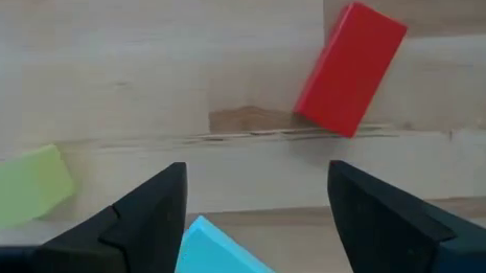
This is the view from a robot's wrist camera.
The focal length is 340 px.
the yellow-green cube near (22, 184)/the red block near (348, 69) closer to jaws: The red block.
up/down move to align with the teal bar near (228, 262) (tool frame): 3.1 inches down.
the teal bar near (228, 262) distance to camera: 7.0 inches.
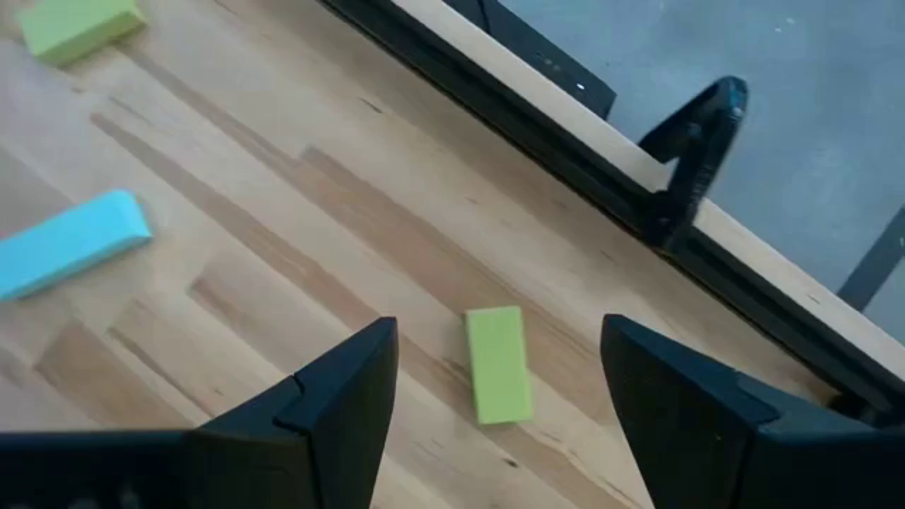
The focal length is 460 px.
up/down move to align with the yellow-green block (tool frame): 3.5 inches down.
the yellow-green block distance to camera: 9.9 inches.
